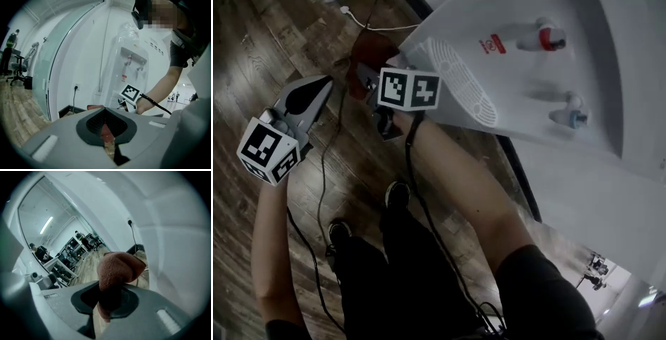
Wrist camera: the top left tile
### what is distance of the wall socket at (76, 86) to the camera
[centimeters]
Roughly 55.2 cm.

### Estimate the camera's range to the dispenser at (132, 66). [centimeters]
Roughly 32.5 cm from the viewpoint.

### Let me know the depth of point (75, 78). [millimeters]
556 mm or so.

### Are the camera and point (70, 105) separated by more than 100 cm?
no

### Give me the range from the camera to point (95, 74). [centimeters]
Depth: 56.2 cm.

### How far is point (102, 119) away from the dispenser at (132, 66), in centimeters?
Roughly 36.6 cm in a straight line.

